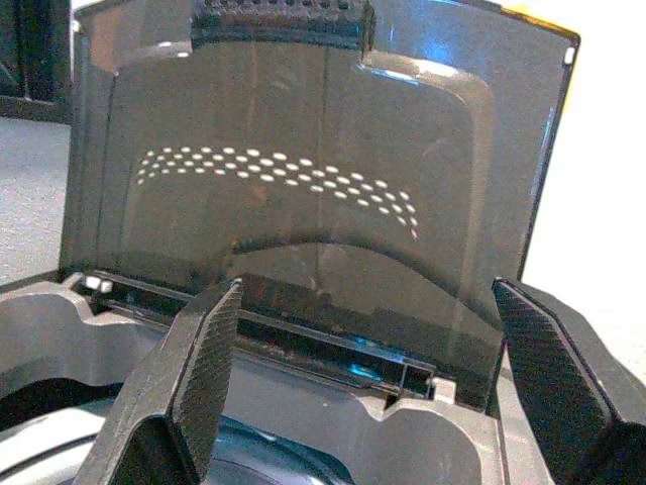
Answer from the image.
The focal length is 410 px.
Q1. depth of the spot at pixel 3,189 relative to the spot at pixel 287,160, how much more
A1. 14.8 cm

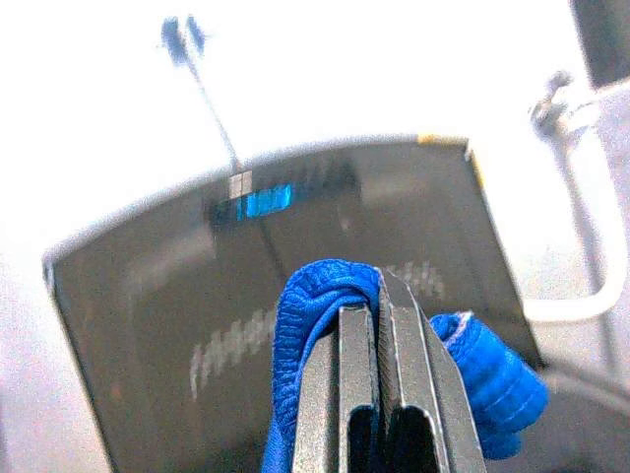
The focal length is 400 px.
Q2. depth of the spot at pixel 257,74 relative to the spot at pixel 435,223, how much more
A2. 9.8 cm

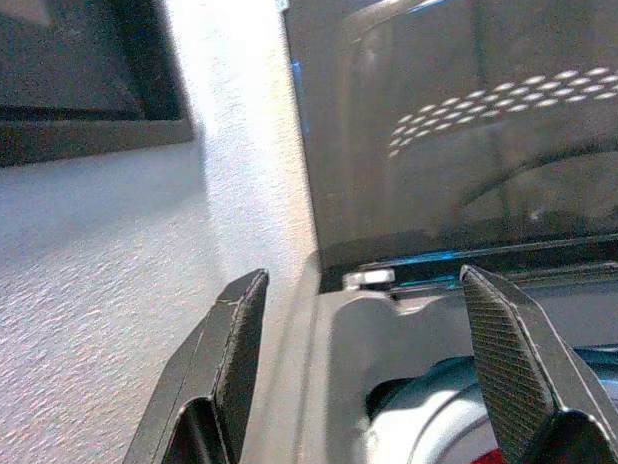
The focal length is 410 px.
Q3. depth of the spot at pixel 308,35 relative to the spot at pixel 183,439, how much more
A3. 28.3 cm

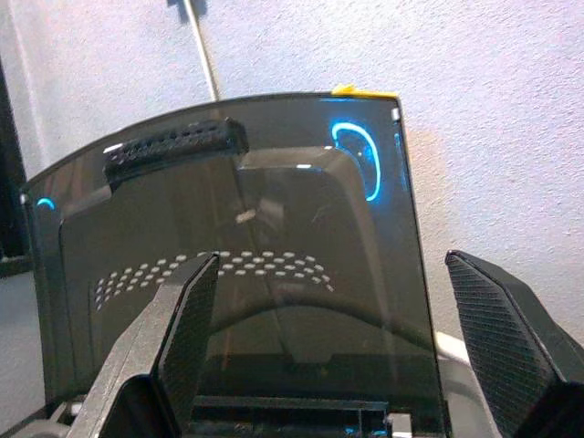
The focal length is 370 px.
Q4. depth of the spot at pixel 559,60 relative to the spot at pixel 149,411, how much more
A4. 32.8 cm

